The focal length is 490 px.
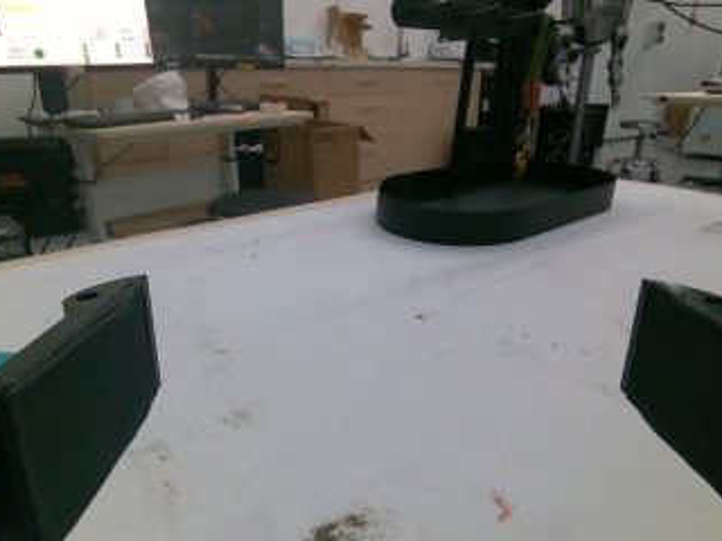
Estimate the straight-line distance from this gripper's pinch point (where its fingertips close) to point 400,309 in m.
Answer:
0.186

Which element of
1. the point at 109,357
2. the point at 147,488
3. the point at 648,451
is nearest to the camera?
the point at 109,357

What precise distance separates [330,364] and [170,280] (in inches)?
6.27

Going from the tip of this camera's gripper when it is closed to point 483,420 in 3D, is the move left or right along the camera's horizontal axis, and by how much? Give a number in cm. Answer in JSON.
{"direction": "right", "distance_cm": 4.3}

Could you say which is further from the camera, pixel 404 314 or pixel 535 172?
pixel 535 172

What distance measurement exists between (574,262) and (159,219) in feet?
5.839

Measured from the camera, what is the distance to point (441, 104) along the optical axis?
328.0cm

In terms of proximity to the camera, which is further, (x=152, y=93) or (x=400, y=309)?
(x=152, y=93)

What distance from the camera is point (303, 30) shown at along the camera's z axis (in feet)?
8.947

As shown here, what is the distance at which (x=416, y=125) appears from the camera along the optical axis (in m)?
3.198

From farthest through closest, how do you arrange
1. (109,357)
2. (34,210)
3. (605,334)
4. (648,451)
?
(34,210) → (605,334) → (648,451) → (109,357)

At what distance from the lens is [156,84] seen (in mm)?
1635

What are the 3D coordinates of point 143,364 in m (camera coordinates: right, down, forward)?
(-0.039, 0.017, 0.086)

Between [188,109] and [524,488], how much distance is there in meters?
1.765

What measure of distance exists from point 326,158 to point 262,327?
82.37 inches

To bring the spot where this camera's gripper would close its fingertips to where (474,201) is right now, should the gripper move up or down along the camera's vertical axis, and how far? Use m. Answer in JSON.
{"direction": "up", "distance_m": 0.084}

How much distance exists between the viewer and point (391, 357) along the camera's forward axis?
0.243 meters

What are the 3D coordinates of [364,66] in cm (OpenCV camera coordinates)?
(1.8, -117.4, 280.2)

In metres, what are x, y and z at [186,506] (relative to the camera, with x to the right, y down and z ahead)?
(-0.055, 0.074, 0.150)

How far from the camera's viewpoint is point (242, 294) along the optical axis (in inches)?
12.36

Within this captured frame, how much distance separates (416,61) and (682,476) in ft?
10.361

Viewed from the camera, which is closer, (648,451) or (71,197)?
(648,451)

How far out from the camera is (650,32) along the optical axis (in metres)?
3.847

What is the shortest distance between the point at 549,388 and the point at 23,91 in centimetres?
303.7

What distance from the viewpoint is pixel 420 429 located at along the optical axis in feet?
0.626

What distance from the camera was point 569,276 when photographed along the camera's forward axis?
14.02 inches

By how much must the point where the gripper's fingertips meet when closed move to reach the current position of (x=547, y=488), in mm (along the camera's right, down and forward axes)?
(56, 66, 52)
